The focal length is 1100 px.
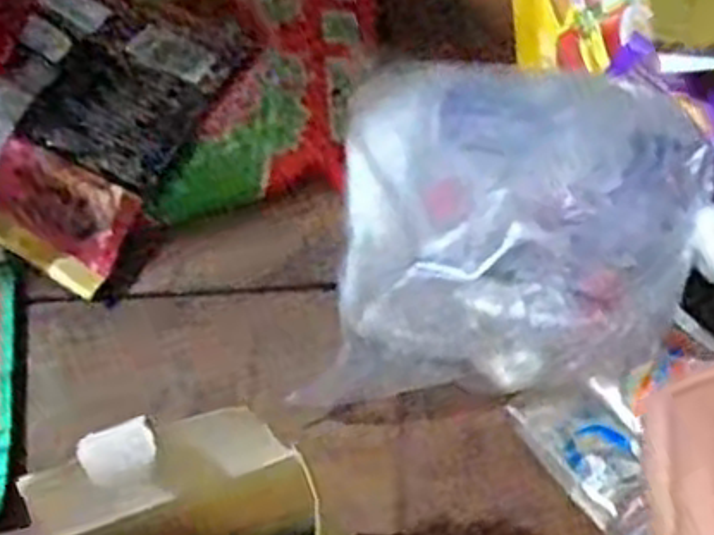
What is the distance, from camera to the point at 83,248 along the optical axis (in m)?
0.39

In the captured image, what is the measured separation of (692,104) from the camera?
1.230 feet

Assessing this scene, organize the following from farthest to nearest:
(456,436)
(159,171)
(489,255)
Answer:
(159,171), (456,436), (489,255)

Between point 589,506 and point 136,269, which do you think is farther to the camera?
point 136,269

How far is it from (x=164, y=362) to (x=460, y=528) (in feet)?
0.38

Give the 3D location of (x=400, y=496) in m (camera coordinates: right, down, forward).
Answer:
(0.013, 0.071, 0.339)

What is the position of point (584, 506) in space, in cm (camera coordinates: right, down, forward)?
(6.8, 7.2, 32.3)

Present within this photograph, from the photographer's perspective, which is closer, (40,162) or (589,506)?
(589,506)

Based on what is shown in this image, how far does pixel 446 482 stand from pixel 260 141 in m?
0.13

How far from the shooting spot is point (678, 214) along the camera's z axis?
32.6 cm

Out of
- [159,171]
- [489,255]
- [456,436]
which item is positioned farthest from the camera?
[159,171]

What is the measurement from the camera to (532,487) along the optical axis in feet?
1.08

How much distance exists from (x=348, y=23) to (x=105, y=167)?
0.319ft

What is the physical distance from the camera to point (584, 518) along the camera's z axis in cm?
32.1

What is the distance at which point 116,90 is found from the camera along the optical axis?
392mm

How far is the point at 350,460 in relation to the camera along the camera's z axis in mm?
345

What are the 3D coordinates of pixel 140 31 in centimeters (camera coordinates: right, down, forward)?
(-7.4, -8.2, 40.3)

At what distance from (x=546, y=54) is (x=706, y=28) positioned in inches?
2.38

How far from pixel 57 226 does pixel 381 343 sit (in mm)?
126

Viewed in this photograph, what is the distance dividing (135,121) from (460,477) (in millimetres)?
163

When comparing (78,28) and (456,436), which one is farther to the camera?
(78,28)

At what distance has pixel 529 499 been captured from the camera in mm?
328

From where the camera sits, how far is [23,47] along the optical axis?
407mm
